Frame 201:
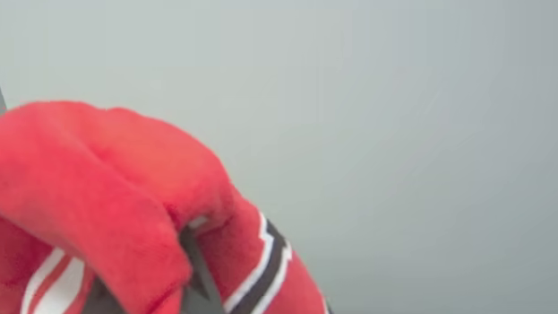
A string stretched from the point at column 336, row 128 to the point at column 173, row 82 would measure 8.1 inches.
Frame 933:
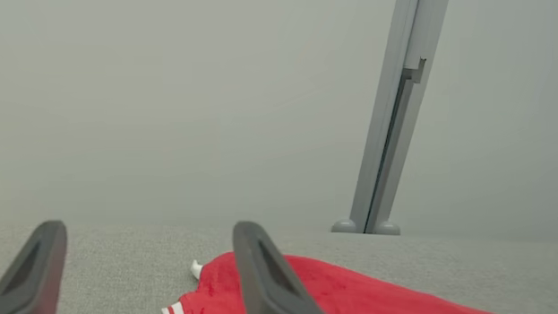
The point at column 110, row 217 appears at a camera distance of 27.9 inches.
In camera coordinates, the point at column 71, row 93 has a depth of 24.9 inches.
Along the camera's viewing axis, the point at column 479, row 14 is 27.4 inches out.
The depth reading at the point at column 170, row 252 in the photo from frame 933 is 15.0 inches.
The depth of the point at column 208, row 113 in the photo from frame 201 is 22.2 inches.
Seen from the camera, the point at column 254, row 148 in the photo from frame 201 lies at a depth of 22.6 inches.
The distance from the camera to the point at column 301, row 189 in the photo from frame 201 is 23.2 inches.
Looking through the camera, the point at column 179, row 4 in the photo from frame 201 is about 20.2 inches away.
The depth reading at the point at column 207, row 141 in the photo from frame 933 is 27.3 inches.
